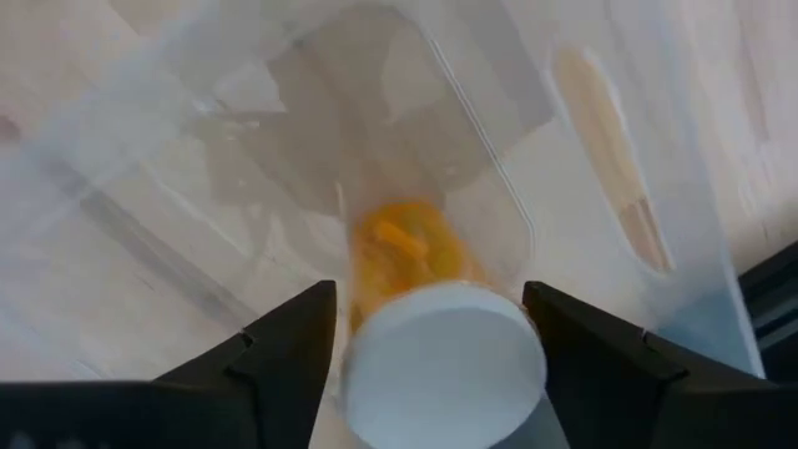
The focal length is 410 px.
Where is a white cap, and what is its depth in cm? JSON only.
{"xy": [442, 388], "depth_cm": 8.3}
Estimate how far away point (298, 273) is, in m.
0.150
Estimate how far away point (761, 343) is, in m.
0.179
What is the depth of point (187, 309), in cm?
15.0
